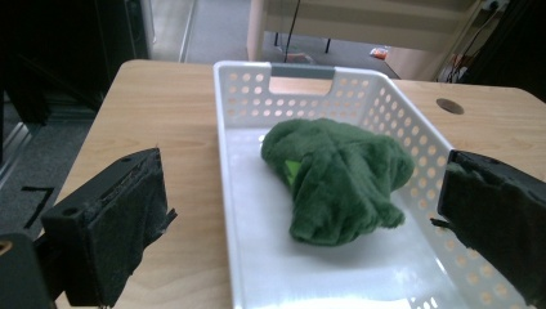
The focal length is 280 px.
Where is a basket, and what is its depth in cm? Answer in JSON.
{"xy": [225, 193], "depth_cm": 17.9}
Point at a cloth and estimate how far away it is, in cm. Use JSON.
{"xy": [335, 179], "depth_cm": 22.8}
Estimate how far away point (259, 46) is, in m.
1.600
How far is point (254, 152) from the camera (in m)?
0.327
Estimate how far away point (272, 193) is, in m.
0.288
